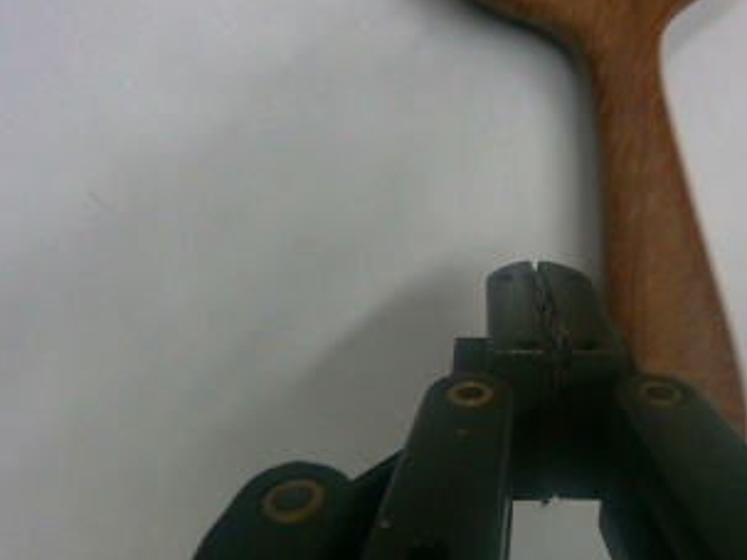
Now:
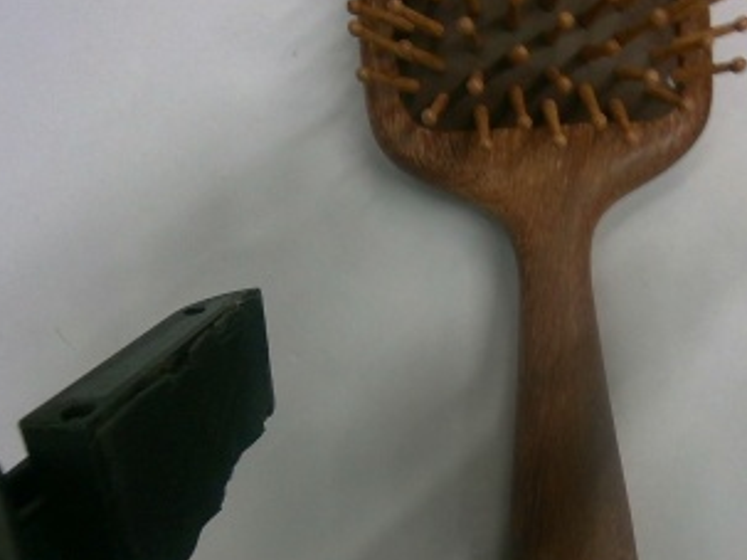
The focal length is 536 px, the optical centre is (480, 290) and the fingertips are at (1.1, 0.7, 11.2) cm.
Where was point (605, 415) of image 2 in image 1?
[694, 218]
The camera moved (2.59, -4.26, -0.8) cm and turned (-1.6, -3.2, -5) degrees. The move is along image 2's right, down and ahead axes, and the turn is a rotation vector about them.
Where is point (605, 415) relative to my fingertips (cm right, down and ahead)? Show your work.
Match in image 1: (694, 218)
Lens distortion: small
Corrected for the turn = (694, 218) rotated by (1.6, 3.2, 5) degrees = (737, 222)
Parallax in y = 222 − 415 = -193 px
Pixels from centre = 222 − 290 = -68 px
Depth = (focal length × move down − pixels from centre × move ahead) ÷ parallax = (536 × (-4.26) − (-68) × (-0.8)) ÷ (-193) = (-2283.36 − 54.4) ÷ (-193) = -2337.76 ÷ (-193) = 12.1 cm
Right of the camera = (x − centre x) × depth ÷ focal length = (605 − 480) × 12.1 ÷ 536 = 2.8 cm
Down from the camera = (y − centre y) × depth ÷ focal length = (415 − 290) × 12.1 ÷ 536 = 2.8 cm
Offset = (right, down, depth) − fingertips = (2.8, 2.8, 12.1) − (1.1, 0.7, 11.2) = (1.7, 2.1, 0.9) cm
Between the fingers? no
